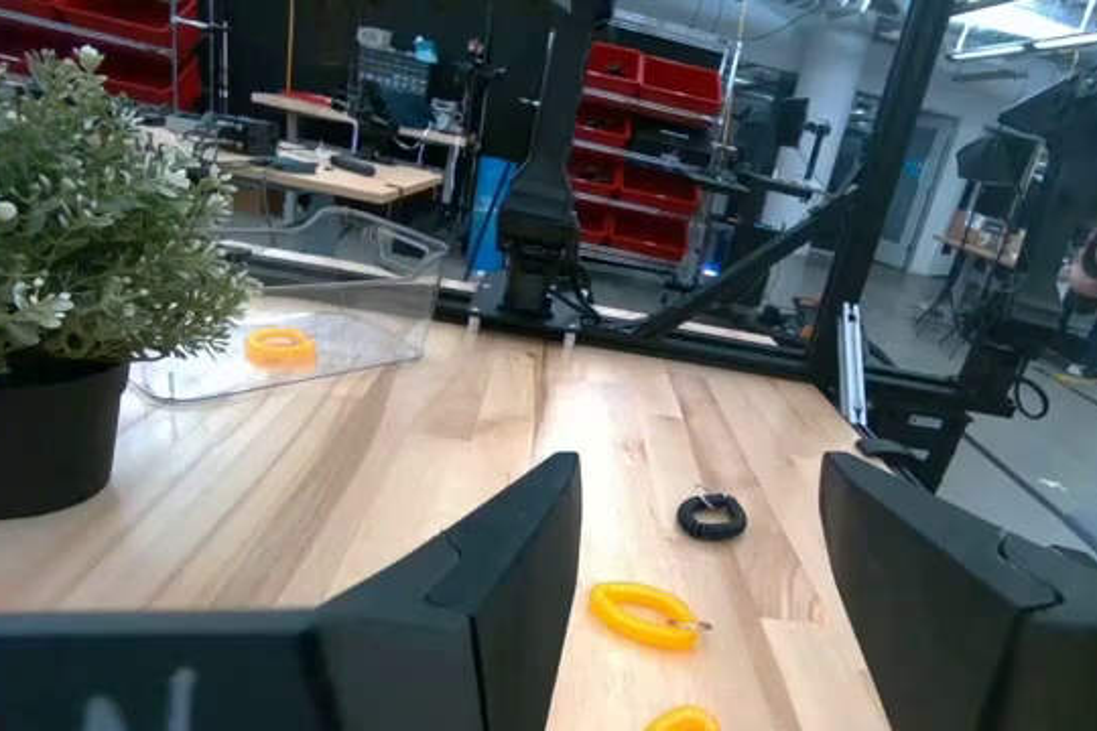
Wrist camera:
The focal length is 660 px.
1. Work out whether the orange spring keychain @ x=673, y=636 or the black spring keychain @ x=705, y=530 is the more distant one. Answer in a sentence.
Between the orange spring keychain @ x=673, y=636 and the black spring keychain @ x=705, y=530, the object deeper in the scene is the black spring keychain.
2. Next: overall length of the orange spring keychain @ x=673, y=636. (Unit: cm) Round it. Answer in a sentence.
At full length, the orange spring keychain @ x=673, y=636 measures close to 6 cm.
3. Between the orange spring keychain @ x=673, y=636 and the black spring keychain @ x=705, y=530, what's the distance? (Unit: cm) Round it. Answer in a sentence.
The direct distance between the orange spring keychain @ x=673, y=636 and the black spring keychain @ x=705, y=530 works out to 11 cm.
